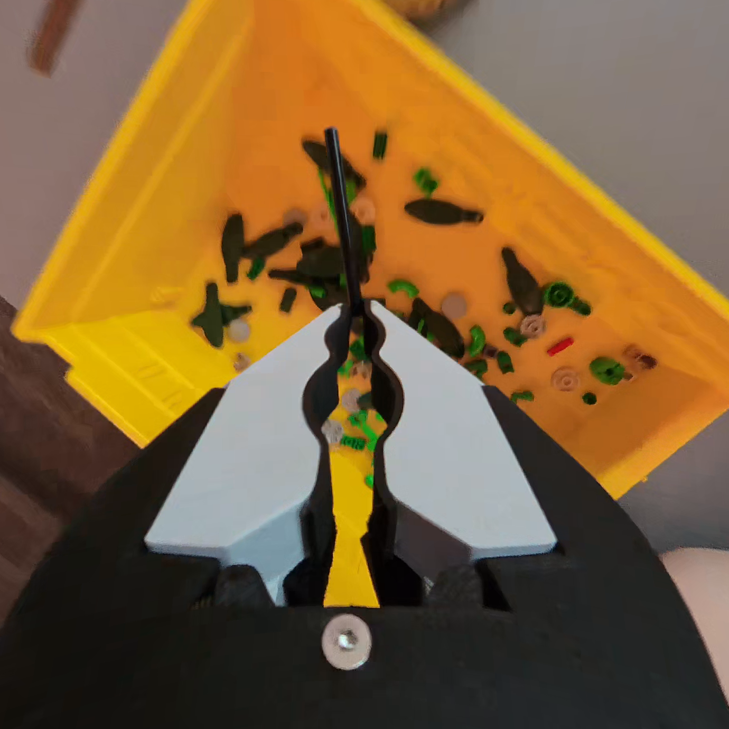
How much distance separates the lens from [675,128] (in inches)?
8.94

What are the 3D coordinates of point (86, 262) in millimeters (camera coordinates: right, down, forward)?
(-139, -52, 210)

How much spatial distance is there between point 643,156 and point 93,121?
346 mm

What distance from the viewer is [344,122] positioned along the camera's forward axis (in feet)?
0.823

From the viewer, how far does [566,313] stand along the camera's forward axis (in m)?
0.258

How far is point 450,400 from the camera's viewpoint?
9.2 centimetres

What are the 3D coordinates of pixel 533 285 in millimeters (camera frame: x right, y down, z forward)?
(100, -48, 251)

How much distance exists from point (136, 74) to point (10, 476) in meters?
1.493

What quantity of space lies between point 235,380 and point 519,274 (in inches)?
8.03

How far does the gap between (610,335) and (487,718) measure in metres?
0.256

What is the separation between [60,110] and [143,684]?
364mm

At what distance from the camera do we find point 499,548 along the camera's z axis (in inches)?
2.58

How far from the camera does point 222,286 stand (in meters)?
0.290

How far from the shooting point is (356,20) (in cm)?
15.8

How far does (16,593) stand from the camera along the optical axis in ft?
4.646

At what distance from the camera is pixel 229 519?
0.228 ft

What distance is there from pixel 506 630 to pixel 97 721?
0.149 feet

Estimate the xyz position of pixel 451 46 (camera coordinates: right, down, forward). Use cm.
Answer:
(5.0, -18.2, 23.4)
